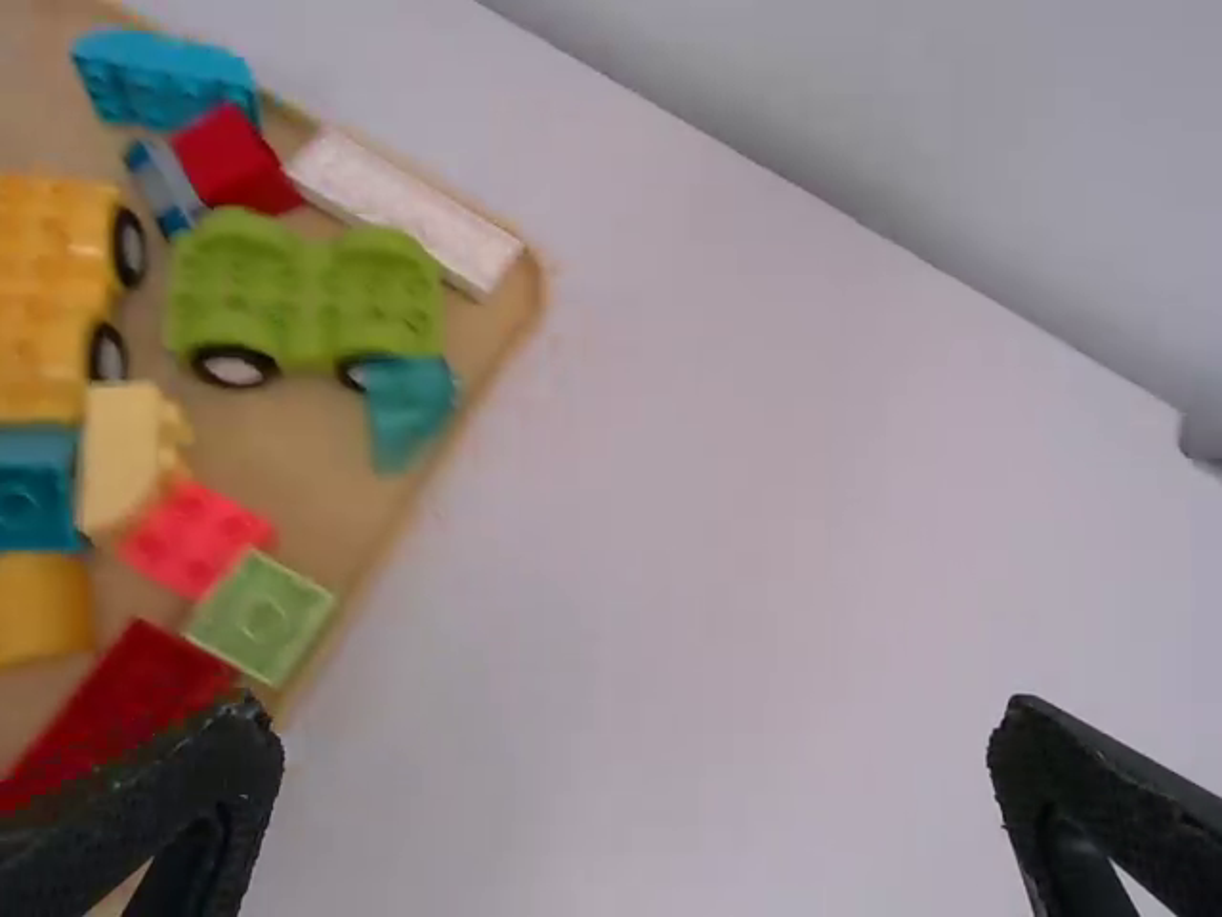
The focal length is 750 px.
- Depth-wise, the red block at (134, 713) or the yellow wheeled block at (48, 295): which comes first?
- The red block is in front.
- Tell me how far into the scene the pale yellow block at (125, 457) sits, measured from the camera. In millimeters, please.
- Roughly 227 mm from the viewpoint.
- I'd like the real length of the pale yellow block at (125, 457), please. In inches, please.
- Estimated 1.9 in.
